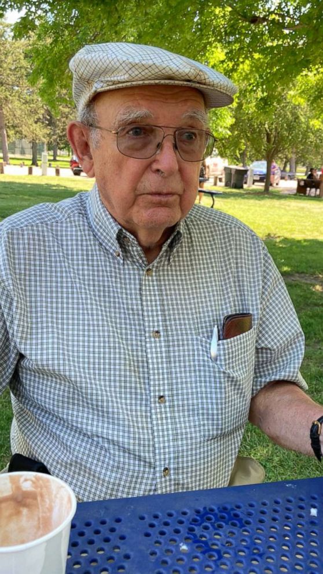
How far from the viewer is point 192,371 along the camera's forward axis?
168 centimetres

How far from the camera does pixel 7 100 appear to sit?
4159cm

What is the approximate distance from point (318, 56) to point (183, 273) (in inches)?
188

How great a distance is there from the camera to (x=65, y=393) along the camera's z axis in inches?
63.4

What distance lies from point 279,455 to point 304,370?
1.51m

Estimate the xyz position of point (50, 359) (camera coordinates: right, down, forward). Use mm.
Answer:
(-326, 213, 1566)

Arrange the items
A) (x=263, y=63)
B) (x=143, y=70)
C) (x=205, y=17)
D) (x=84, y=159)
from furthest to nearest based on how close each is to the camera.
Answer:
(x=263, y=63) → (x=205, y=17) → (x=84, y=159) → (x=143, y=70)

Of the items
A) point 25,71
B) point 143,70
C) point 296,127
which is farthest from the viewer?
point 25,71

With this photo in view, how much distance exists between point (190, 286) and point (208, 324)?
14 centimetres

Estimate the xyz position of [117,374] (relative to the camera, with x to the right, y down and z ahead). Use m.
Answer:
(-0.13, 0.26, 1.60)

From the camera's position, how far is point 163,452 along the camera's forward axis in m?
1.61

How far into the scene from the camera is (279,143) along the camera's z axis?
82.0 ft

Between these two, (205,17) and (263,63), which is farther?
(263,63)

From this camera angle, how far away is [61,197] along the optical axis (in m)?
17.3

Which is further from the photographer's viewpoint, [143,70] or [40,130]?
[40,130]

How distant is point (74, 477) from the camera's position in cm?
163

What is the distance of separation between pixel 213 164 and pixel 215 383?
32373 mm

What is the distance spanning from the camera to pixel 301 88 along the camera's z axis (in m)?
12.1

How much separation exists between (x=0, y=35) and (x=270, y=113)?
36.1 meters

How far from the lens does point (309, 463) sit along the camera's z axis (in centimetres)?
345

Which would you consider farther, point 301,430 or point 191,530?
point 301,430

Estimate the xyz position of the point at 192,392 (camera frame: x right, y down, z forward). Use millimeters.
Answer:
(97, 329, 1668)

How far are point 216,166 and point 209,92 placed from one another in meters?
32.8
